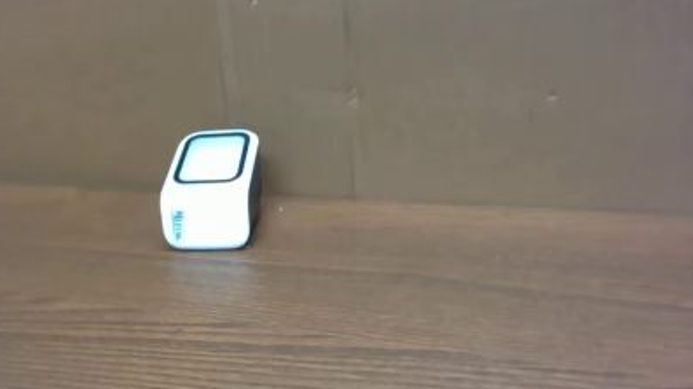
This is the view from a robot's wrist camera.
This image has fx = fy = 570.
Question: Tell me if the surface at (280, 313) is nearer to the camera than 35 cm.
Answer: No

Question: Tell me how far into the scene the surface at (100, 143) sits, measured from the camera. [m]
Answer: I'd say 0.733 m.

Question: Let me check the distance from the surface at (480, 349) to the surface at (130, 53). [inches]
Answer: Close to 20.6 in.

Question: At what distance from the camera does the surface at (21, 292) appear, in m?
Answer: Roughly 0.487 m.

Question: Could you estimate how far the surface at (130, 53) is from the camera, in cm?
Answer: 66.5 cm, roughly.

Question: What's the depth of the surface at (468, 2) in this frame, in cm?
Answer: Approximately 55.4 cm.

